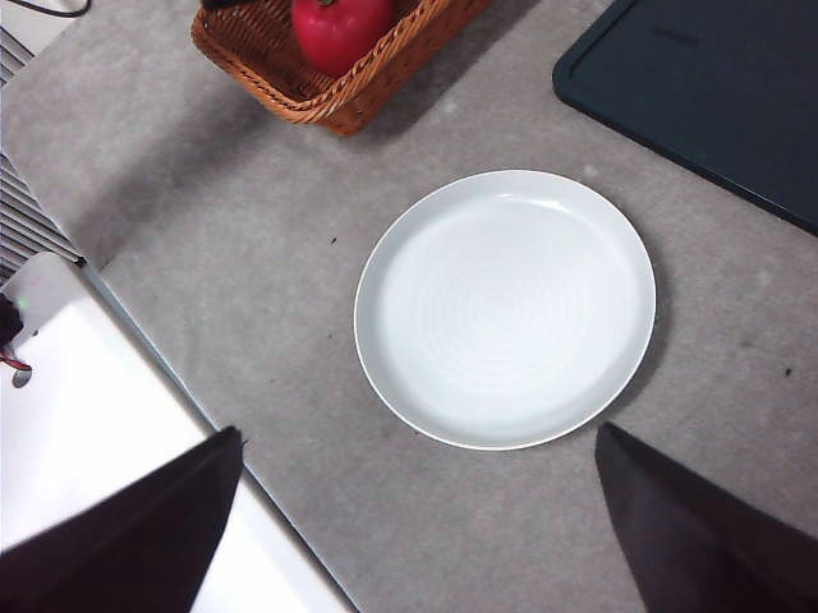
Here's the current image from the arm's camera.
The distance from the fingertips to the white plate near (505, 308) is 25.1 cm.
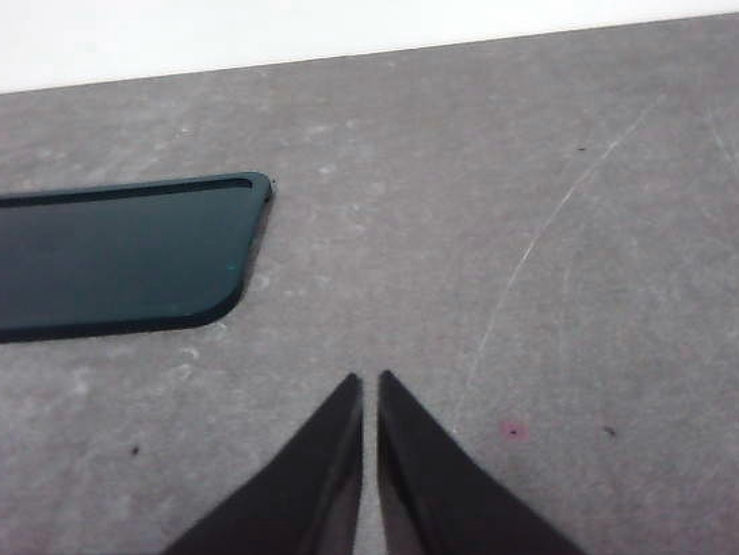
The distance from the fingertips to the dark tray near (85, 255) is 32.5 cm.
